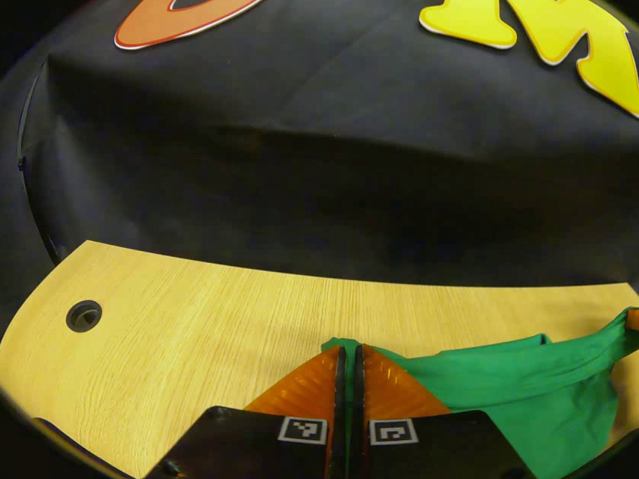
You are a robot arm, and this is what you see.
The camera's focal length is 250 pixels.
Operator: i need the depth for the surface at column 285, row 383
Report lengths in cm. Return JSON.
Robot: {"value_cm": 8.9}
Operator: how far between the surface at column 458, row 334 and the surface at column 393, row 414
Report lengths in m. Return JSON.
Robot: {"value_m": 0.148}
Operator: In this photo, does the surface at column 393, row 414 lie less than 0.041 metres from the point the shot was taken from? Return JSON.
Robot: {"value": false}
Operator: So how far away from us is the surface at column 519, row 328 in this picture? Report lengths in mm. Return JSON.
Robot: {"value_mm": 166}
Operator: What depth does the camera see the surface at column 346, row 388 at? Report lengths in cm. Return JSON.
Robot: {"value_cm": 9.2}
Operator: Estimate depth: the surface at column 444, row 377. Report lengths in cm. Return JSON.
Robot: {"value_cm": 13.1}
